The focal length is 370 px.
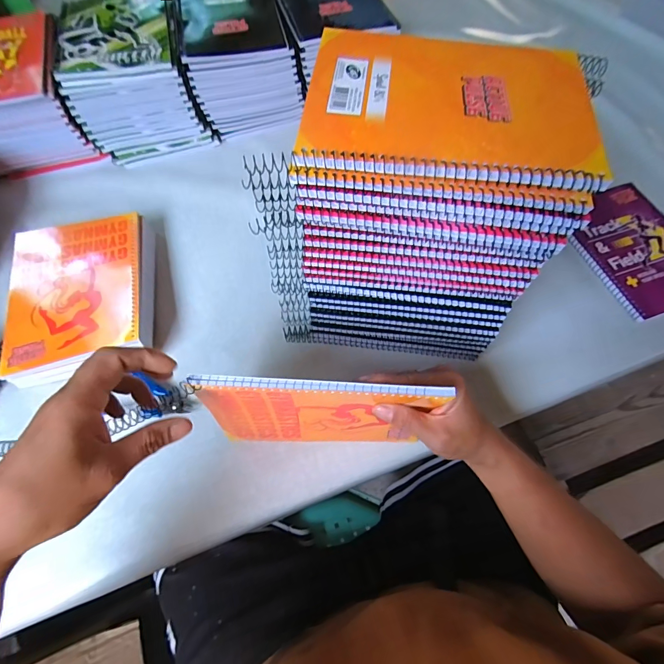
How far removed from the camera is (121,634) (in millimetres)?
485

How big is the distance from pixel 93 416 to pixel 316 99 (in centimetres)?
25.2

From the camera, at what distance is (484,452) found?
1.002ft

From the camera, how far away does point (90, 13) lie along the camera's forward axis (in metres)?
0.542

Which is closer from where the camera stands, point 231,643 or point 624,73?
point 231,643

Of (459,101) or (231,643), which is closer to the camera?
(459,101)

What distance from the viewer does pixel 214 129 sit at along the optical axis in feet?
1.919

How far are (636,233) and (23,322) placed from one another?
0.780 metres

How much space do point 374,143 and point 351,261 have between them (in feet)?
0.335

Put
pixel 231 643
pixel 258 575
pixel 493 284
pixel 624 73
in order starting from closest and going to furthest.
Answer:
pixel 493 284
pixel 231 643
pixel 258 575
pixel 624 73

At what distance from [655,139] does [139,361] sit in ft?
2.789

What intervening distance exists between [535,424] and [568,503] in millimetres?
898

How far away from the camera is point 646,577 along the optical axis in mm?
288

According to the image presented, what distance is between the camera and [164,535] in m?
0.355

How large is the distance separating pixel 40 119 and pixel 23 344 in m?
0.320

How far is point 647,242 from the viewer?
50.0 centimetres

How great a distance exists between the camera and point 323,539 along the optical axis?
552mm

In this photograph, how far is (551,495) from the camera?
1.008ft

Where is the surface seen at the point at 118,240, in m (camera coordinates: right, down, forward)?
(-0.266, -0.115, 0.461)

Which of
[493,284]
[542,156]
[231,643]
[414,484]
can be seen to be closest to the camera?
[542,156]

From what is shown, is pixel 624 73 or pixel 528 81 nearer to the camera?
pixel 528 81

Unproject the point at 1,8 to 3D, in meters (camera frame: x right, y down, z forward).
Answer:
(-0.537, -0.526, 0.601)

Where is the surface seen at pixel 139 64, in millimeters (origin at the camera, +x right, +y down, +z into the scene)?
(-257, -358, 494)
